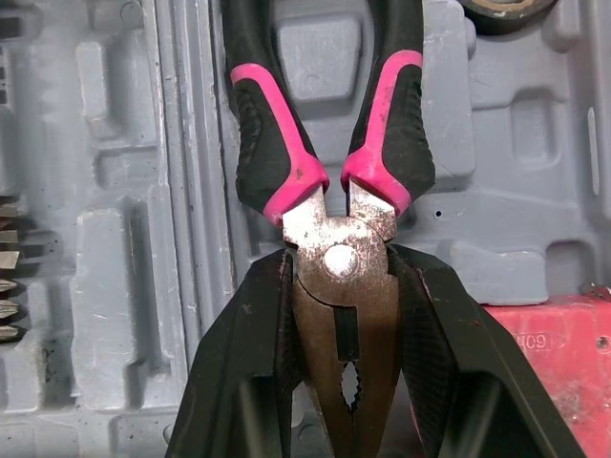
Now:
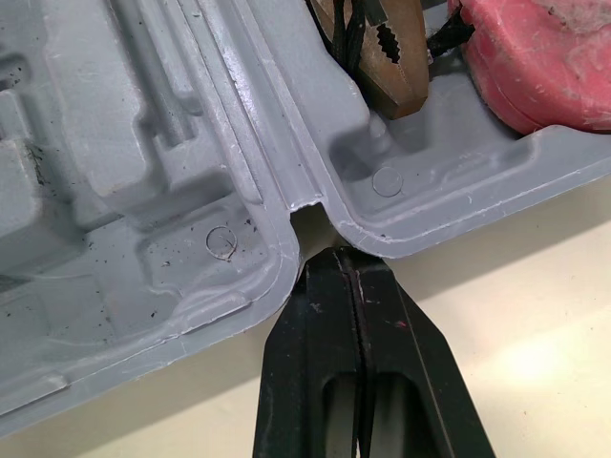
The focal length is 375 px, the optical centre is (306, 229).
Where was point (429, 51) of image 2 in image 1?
moved
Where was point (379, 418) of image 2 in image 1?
on the gripper
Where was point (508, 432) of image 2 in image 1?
out of view
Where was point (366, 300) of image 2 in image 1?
on the gripper
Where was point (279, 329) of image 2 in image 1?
on the gripper
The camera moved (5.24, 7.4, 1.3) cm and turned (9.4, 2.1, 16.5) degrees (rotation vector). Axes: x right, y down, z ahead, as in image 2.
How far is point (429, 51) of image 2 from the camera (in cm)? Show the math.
Match in image 1: it moved, so can't triangulate
Depth by eye ≈ 9.3 cm
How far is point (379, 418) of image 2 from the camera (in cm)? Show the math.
Match in image 1: it moves with the camera, so can't triangulate
Depth by eye ≈ 6.2 cm
